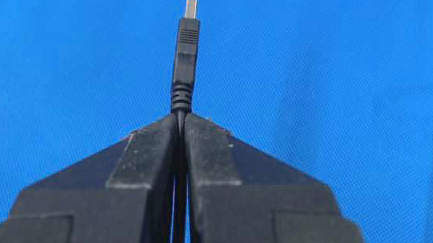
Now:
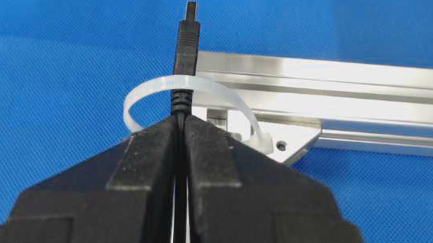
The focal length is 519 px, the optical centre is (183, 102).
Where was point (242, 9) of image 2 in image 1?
out of view
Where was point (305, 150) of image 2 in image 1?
out of view
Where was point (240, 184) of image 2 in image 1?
on the gripper
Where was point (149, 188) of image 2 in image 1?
on the gripper
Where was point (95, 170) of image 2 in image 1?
on the gripper
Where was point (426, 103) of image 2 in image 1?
out of view
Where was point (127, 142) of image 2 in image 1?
on the gripper
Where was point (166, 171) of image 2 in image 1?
on the gripper
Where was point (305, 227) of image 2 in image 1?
on the gripper
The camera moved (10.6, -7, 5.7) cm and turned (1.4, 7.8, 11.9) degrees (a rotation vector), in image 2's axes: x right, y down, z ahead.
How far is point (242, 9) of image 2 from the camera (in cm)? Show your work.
Match in image 1: out of view, so can't triangulate
Estimated depth ≈ 26.7 cm
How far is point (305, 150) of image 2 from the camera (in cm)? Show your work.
Match in image 1: out of view, so can't triangulate
Estimated depth ≈ 21.3 cm
